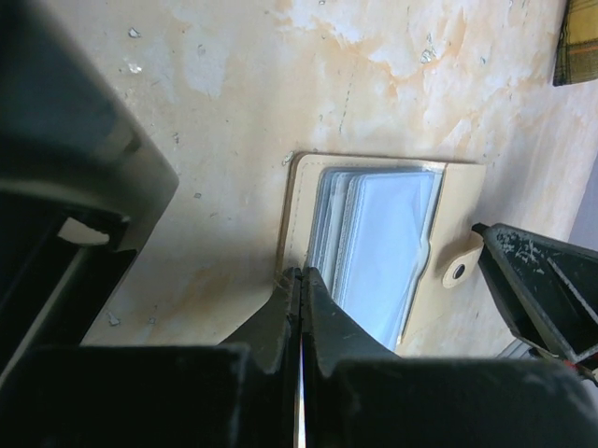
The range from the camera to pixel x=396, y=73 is 6.4in.
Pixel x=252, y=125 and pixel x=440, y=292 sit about 7.5in from each other.
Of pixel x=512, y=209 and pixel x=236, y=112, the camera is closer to pixel x=236, y=112.
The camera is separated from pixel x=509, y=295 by 10.1in.
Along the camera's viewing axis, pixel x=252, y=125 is 4.8in out.
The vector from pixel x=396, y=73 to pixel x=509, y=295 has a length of 6.7in.
